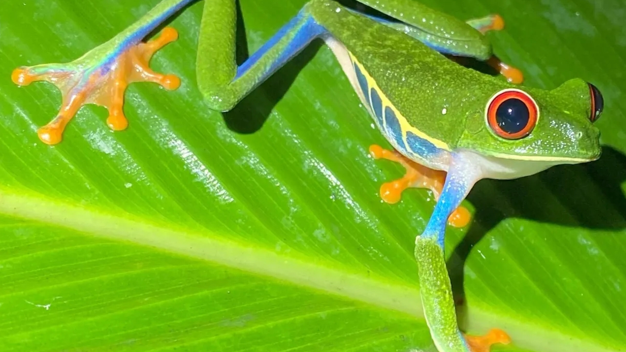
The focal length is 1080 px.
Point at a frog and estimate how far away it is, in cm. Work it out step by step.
Location: (403, 101)
Endpoints: (142, 17), (594, 157)
Size in pixels = sqrt((594 - 142)**2 + (157 - 17)**2) = 473 px
Real size ~ 7.9 cm
Depth = focal length * real size / size in pixels = 1080 * 7.9 / 473 = 18.0 cm
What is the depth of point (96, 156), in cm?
16.9
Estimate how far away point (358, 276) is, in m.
0.171
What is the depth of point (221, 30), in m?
0.179
